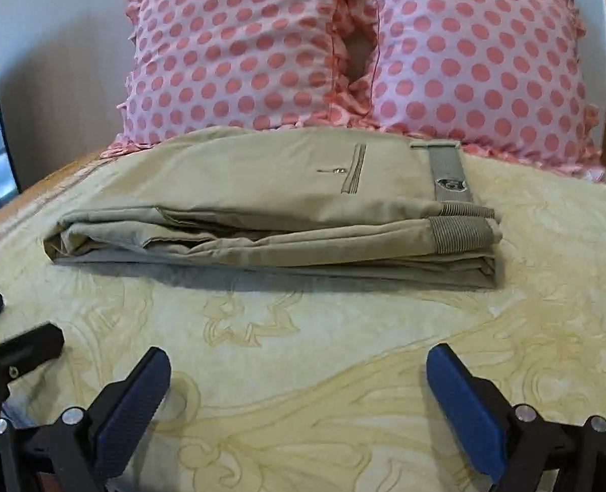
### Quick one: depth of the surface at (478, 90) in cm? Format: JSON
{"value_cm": 35.1}

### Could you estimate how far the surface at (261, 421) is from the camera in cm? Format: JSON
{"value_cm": 9.7}

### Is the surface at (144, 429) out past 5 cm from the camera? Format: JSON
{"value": true}

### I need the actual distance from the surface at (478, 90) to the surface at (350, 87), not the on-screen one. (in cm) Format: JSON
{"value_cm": 22.6}

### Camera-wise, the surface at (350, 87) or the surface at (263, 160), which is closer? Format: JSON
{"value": "surface at (263, 160)"}

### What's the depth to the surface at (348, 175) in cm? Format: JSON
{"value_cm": 24.7}

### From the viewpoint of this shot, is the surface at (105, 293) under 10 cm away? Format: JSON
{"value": false}

